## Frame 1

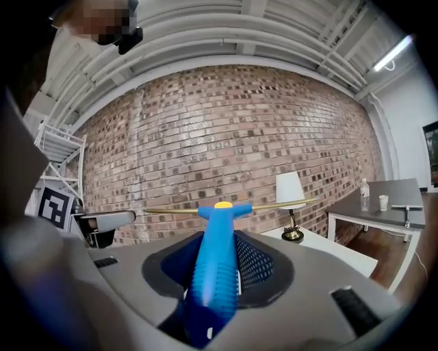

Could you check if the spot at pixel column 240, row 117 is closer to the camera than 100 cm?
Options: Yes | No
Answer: Yes
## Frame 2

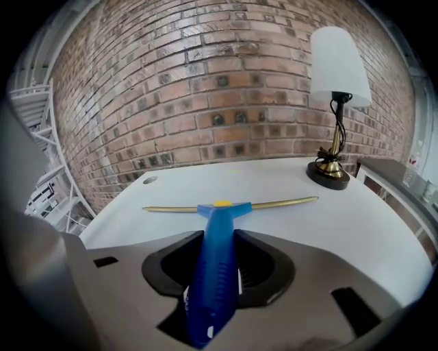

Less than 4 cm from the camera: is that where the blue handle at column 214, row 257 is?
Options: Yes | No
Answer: No
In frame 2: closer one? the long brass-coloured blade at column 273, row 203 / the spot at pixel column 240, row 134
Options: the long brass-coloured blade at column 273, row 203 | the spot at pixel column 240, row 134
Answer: the long brass-coloured blade at column 273, row 203
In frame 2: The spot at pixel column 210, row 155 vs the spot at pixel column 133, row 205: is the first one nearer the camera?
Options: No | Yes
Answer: No
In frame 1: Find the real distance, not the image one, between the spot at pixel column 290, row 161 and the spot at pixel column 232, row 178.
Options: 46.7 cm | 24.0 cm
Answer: 46.7 cm
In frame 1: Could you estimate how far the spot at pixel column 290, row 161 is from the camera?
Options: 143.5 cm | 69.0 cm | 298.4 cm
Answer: 69.0 cm
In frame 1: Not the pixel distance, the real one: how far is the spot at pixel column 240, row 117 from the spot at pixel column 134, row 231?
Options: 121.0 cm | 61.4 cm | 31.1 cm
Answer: 121.0 cm
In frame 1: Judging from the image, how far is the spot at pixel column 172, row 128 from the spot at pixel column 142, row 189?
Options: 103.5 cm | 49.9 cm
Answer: 49.9 cm
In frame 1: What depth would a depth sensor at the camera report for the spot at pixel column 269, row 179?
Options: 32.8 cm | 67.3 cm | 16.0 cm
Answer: 67.3 cm
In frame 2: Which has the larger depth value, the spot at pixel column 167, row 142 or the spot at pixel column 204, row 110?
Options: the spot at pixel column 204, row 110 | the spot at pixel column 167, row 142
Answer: the spot at pixel column 167, row 142
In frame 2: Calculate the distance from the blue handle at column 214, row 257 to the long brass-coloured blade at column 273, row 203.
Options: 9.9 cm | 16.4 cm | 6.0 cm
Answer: 16.4 cm
